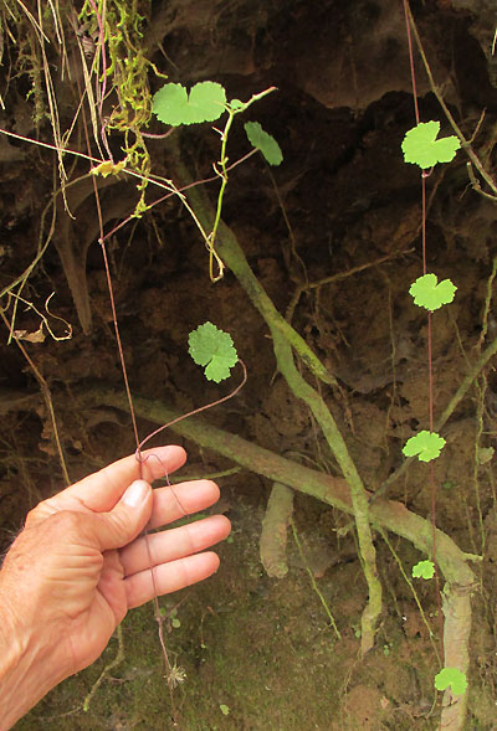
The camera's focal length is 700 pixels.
depth of the tree root at x=343, y=503 - 0.65 m
closer to camera (pixel x=389, y=257 vs the pennywort plant at x=431, y=300) - The pennywort plant at x=431, y=300
pixel x=240, y=331 camera depth - 0.69 m
pixel x=393, y=303 z distance from camera - 0.67 m
depth at pixel x=326, y=176 - 0.60 m
distance the tree root at x=343, y=503 to the pennywort plant at x=431, y=300 - 0.28 m
